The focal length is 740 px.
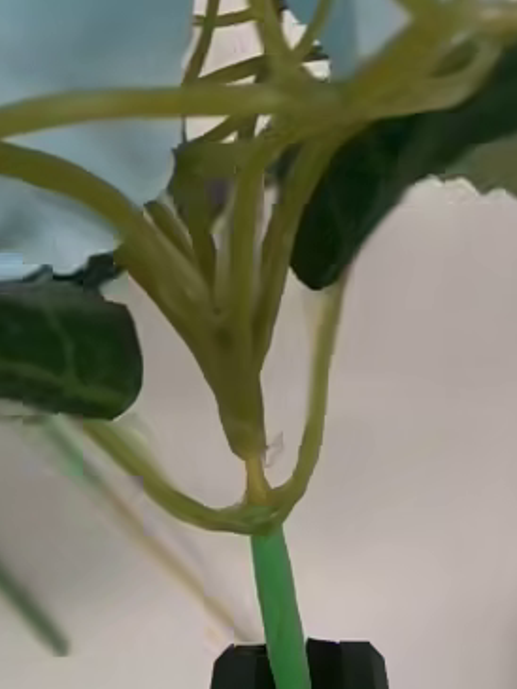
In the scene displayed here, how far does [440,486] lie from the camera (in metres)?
0.27

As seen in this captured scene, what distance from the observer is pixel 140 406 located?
0.27m

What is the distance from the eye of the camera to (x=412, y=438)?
0.27 m

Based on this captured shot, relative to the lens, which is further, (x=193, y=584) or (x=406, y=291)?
(x=193, y=584)

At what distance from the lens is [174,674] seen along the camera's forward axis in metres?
0.31

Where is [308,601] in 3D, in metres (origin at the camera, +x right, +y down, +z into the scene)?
(0.019, 0.098, 0.290)

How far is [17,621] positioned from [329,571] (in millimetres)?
128

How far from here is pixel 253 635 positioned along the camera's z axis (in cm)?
29.6

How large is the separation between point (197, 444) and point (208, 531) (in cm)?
3.5

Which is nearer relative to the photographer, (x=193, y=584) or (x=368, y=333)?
(x=368, y=333)

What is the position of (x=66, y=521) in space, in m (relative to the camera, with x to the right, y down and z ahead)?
(-0.073, 0.067, 0.291)

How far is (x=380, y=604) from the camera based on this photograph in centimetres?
28.7

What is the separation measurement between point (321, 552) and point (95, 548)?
87 millimetres

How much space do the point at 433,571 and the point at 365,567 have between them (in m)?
0.03

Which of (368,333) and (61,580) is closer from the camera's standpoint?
(368,333)

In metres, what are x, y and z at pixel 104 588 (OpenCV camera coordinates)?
(-0.060, 0.095, 0.298)

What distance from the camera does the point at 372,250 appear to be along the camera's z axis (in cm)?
24.7

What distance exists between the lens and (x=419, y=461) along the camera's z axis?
268 millimetres

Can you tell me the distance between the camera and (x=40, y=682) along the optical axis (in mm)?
314

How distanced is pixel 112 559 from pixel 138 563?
1.0 cm

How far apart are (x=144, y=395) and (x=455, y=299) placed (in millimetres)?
115
